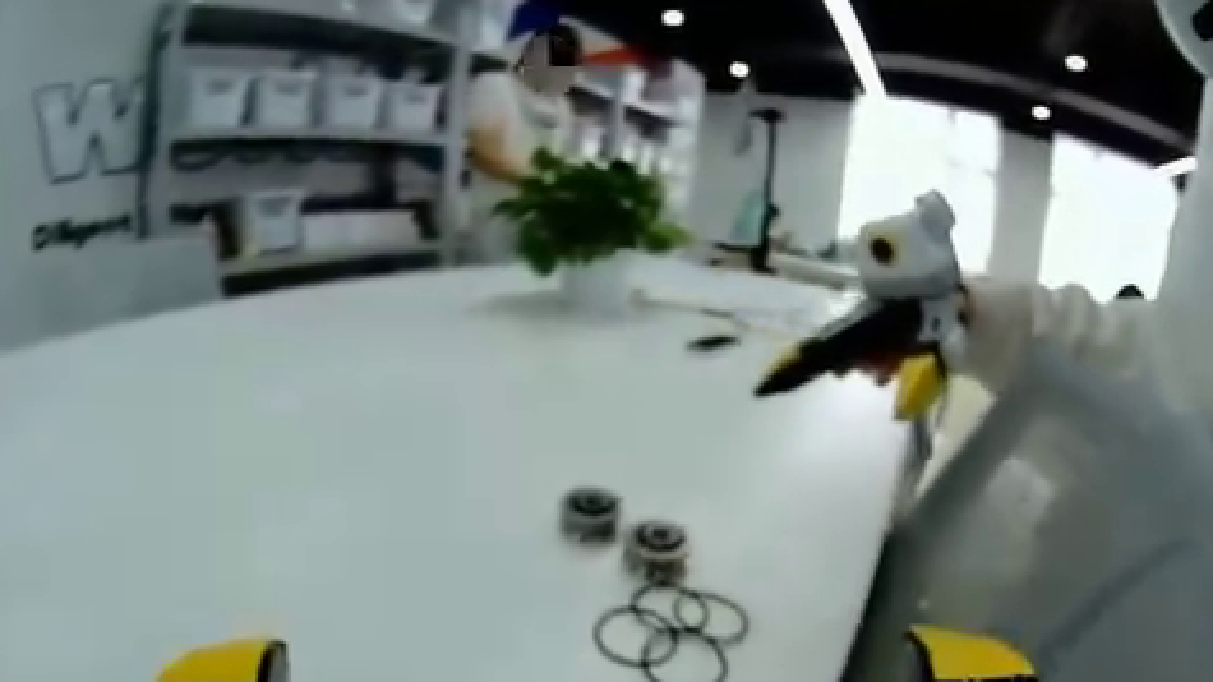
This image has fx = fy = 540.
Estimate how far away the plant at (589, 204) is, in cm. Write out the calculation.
Physical size ~ 28.2 cm
Edges: (511, 220), (661, 191)
Apparent size = sqrt((661 - 511)**2 + (220 - 191)**2) = 153 px
Depth = focal length * physical size / apparent size = 540 * 28.2 / 153 = 99.5 cm
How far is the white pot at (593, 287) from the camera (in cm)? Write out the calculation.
Physical size ~ 12.6 cm
Edges: (563, 284), (629, 284)
Apparent size = 629 - 563 = 66 px
Depth = focal length * physical size / apparent size = 540 * 12.6 / 66 = 103.1 cm
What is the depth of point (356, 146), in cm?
235.7
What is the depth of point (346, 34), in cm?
192.9
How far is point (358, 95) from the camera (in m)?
1.956
